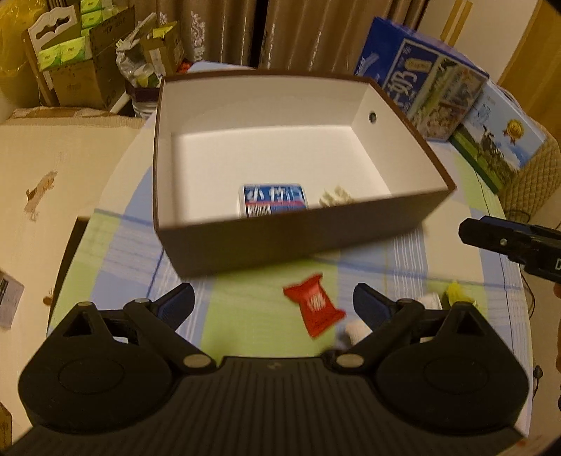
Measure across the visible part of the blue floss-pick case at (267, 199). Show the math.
Real size ≈ 7.9 cm
Edges: (242, 201), (304, 197)
Apparent size = √((304 - 242)² + (201 - 197)²) = 62 px
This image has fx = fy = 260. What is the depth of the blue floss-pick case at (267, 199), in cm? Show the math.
Depth = focal length × real size / apparent size = 260 × 7.9 / 62 = 33.1 cm
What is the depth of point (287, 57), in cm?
129.5
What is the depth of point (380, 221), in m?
0.285
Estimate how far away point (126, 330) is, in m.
0.081
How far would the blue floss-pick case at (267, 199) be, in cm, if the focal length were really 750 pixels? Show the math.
Depth = focal length × real size / apparent size = 750 × 7.9 / 62 = 95.6 cm
